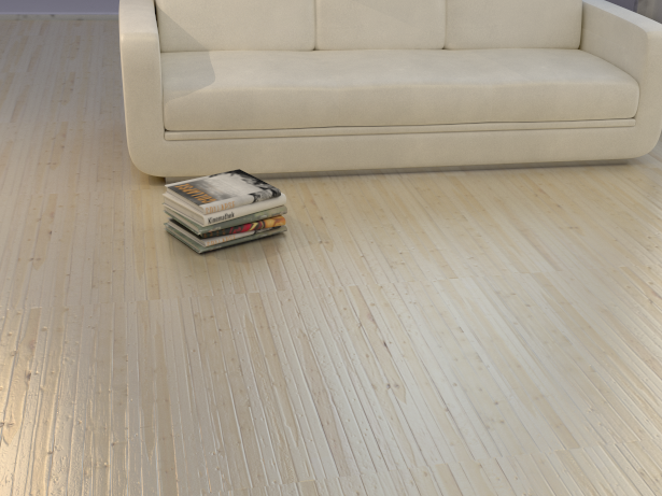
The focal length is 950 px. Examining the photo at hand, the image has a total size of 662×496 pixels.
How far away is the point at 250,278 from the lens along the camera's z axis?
290 cm

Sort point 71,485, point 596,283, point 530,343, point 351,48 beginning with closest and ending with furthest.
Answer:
point 71,485, point 530,343, point 596,283, point 351,48

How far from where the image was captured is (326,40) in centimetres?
407

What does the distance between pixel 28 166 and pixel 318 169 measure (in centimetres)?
111

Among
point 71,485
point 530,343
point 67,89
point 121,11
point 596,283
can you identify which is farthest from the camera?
point 67,89

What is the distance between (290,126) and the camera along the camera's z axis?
3.60 metres

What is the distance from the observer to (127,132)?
3.51m

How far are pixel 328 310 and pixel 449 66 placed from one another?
1536mm

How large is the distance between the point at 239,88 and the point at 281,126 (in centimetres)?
21

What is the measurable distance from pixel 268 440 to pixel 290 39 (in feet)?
7.50

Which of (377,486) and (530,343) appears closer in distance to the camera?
(377,486)

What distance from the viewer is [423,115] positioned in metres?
3.68

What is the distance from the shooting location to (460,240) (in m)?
3.20

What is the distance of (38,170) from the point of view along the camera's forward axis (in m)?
3.72

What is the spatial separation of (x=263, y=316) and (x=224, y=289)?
21 centimetres

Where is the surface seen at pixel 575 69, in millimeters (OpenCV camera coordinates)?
(1003, -734, 3884)

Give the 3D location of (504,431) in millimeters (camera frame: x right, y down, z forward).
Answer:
(403, 428, 2186)

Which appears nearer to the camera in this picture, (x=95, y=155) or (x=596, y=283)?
(x=596, y=283)

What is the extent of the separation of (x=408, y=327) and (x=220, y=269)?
0.66 metres

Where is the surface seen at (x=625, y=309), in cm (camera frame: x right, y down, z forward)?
(87, 18, 276)

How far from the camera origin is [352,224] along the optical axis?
331 cm

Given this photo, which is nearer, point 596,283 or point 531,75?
point 596,283

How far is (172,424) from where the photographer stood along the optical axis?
7.21 ft
